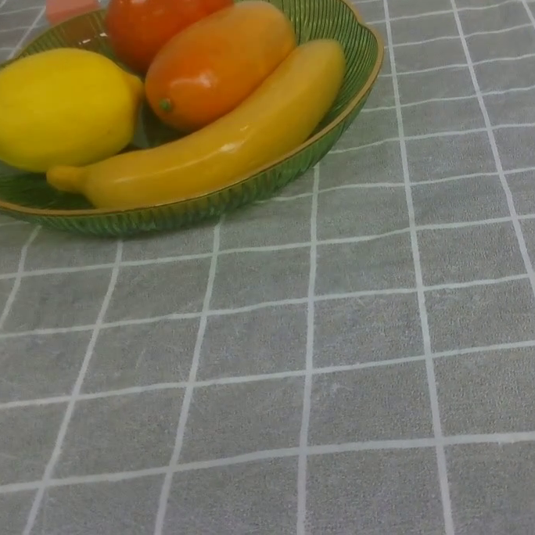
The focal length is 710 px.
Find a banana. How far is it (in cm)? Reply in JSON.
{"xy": [174, 172], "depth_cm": 34.1}
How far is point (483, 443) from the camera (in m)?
0.246
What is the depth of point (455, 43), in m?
0.472
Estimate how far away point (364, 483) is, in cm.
24.1
